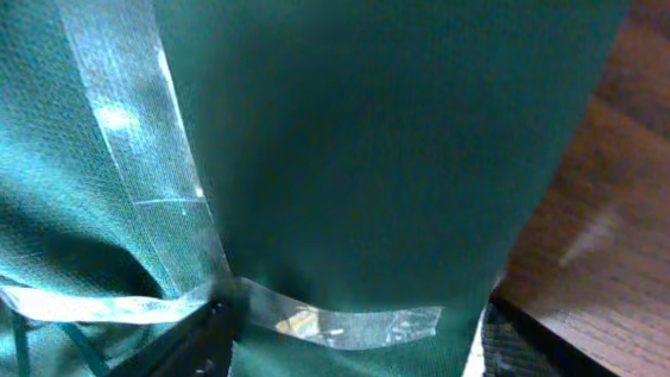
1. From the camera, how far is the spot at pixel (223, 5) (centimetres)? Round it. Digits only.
6
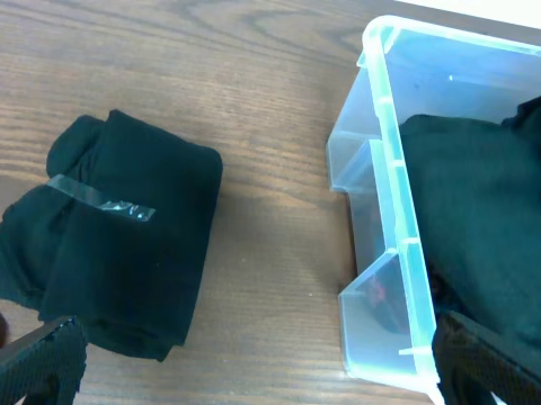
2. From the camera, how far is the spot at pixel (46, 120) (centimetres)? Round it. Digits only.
33
